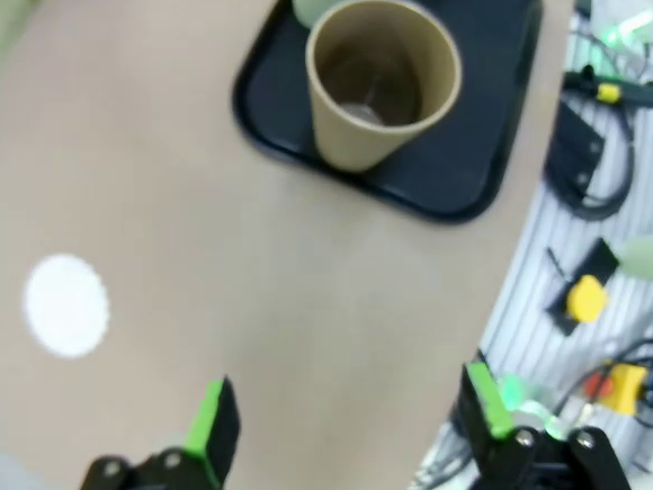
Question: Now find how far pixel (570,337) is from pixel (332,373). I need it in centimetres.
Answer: around 40.5 centimetres

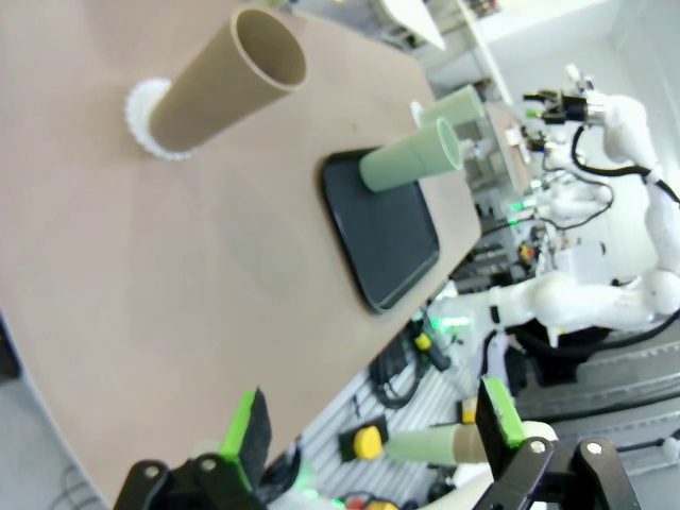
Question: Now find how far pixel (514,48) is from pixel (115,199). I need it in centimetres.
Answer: around 397.8 centimetres

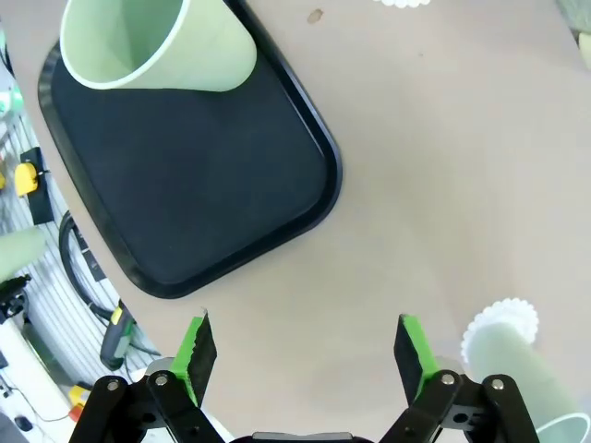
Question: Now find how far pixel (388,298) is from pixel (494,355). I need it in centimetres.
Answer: around 12.8 centimetres

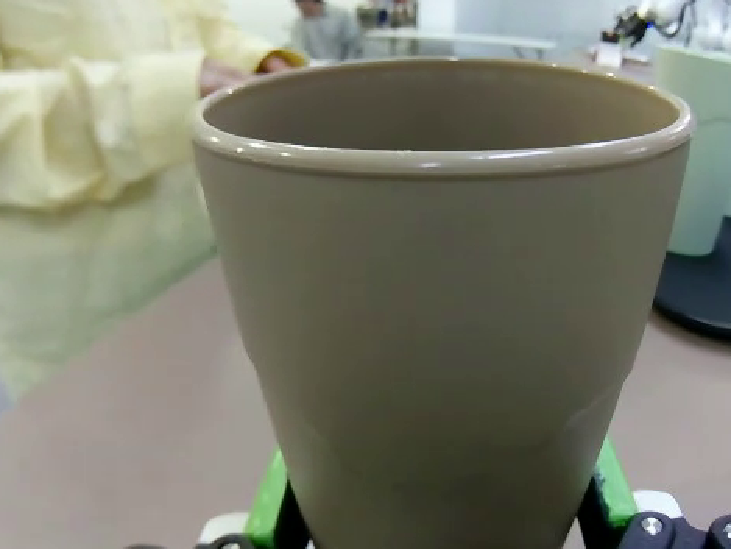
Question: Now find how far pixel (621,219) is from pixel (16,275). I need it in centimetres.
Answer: around 53.7 centimetres

